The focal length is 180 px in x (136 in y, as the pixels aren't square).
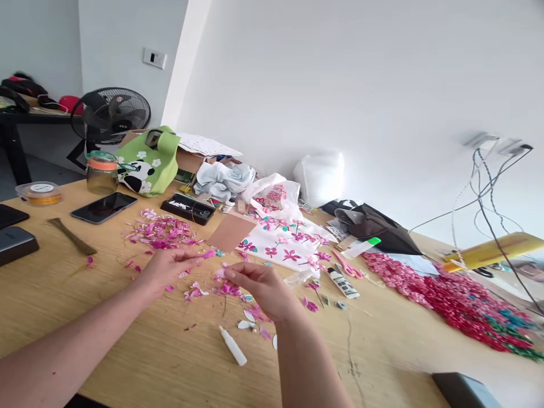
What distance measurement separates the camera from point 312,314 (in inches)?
17.57

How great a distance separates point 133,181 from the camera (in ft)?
1.52

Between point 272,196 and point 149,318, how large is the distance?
0.71 m

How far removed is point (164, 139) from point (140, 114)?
2.150 feet

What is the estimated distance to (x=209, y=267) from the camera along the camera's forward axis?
0.39 meters

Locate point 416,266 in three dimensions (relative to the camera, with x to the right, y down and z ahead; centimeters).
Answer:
(60.9, 36.8, 103.3)

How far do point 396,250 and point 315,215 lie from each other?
358mm

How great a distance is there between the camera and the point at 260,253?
0.53 m

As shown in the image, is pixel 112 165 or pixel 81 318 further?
pixel 112 165

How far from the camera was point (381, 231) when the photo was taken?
941mm

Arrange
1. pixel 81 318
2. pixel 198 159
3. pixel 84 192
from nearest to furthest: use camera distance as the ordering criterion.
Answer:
pixel 81 318 < pixel 84 192 < pixel 198 159

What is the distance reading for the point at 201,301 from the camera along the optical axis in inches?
12.63

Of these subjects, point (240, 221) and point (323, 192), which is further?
point (323, 192)

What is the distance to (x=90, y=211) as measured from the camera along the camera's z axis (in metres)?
0.45

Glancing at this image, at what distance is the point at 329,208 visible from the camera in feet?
4.06

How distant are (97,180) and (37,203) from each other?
0.504 ft

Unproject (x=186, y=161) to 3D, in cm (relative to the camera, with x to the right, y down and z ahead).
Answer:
(-31.3, -21.3, 60.6)

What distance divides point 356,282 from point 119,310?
26.13 inches

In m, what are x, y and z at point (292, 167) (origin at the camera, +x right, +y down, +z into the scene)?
(0.122, -0.321, 1.266)

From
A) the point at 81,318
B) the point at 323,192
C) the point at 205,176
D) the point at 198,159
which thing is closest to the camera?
the point at 81,318

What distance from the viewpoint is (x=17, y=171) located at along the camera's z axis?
1.972 ft

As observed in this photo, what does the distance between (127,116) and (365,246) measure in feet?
4.40

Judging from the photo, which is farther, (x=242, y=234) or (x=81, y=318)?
(x=242, y=234)
